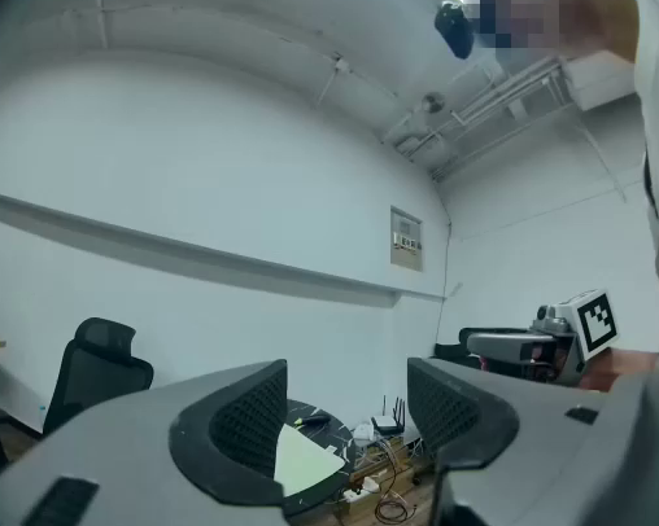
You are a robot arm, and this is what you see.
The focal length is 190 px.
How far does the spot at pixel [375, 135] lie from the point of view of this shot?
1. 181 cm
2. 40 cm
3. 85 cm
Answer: 1
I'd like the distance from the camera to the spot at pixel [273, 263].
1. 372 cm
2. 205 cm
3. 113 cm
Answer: 3
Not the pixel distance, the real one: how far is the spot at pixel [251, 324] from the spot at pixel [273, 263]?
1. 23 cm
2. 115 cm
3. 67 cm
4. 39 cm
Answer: 4
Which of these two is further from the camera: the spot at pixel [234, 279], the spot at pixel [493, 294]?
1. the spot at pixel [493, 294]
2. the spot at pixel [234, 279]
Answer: 1
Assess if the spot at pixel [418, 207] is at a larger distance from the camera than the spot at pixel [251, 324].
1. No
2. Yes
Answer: 2
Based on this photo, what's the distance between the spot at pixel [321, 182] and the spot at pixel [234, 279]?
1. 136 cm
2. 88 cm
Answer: 2
